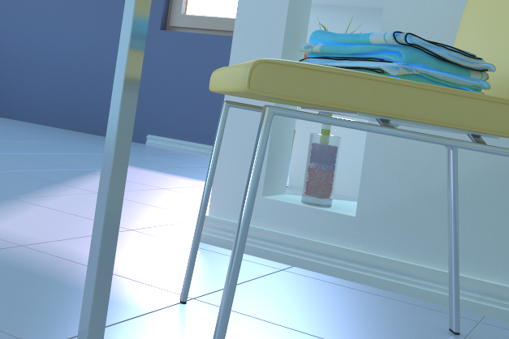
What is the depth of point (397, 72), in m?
0.973
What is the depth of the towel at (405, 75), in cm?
99.0
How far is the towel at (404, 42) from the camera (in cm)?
98.7
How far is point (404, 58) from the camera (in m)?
0.975
